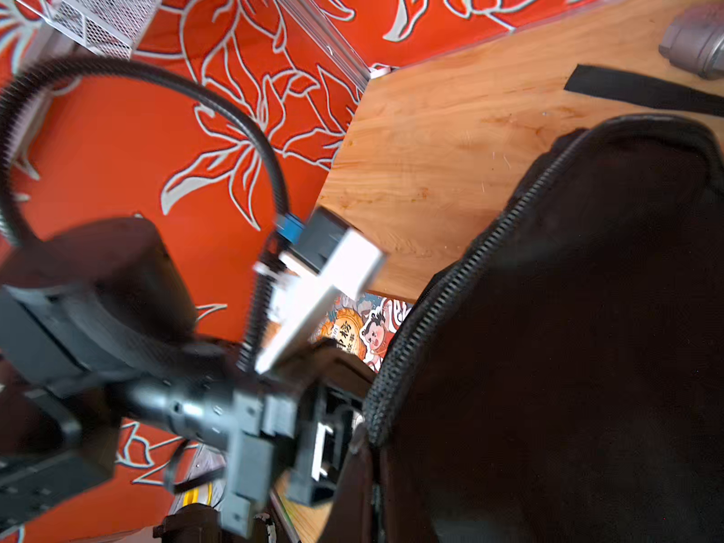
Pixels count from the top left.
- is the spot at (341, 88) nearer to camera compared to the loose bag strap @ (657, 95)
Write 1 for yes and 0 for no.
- 0
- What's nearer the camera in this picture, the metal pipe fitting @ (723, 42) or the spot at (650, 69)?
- The metal pipe fitting @ (723, 42)
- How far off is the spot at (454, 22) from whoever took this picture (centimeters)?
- 48.0 cm
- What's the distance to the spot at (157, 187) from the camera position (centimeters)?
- 53.9 cm
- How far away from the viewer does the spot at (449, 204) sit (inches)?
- 15.9 in
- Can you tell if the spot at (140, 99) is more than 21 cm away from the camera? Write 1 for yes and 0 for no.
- 1
